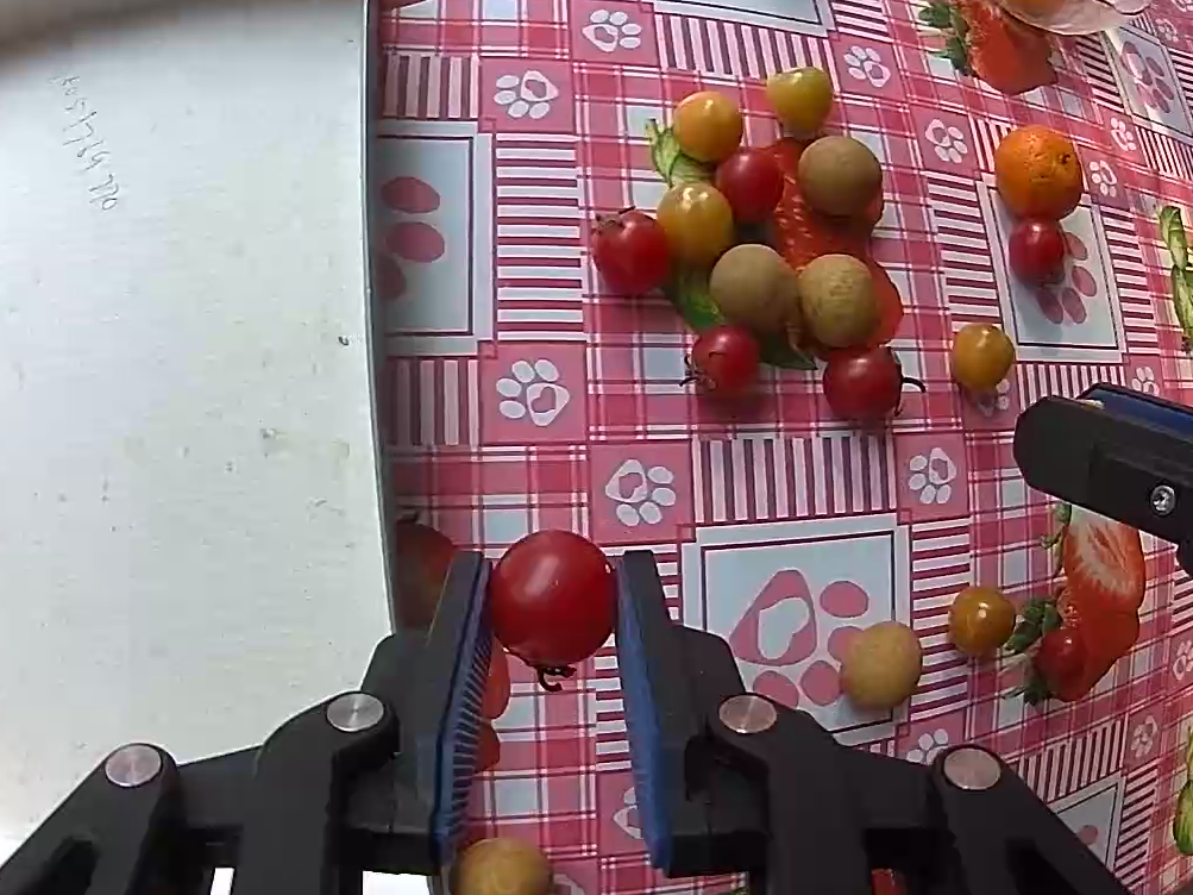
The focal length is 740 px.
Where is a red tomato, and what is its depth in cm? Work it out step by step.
Pixel: (551, 589)
Opposite edges: (506, 646), (601, 551)
Apparent span = sqrt((601 - 506)^2 + (646 - 551)^2) = 134 px
Real span ≈ 2.1 cm
Depth = focal length * real span / apparent span = 740 * 2.1 / 134 = 11.6 cm
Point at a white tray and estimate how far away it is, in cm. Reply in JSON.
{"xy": [82, 508], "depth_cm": 16.6}
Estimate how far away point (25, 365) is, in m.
0.17
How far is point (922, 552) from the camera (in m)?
0.19
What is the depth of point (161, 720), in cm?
16.0
